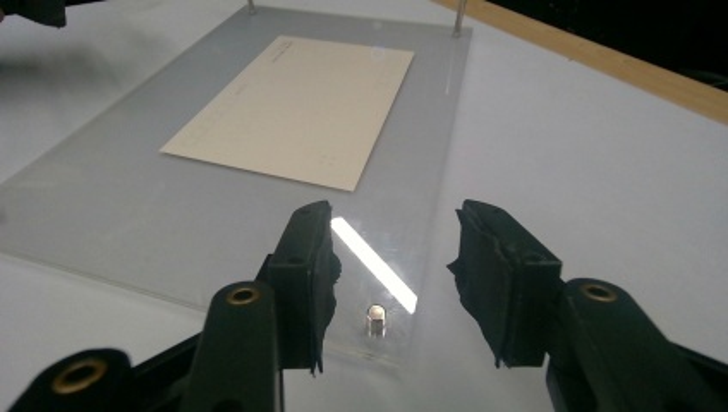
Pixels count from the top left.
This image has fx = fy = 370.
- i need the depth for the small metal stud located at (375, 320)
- 16.5 cm
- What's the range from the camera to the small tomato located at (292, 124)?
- There isn't a small tomato in this view.
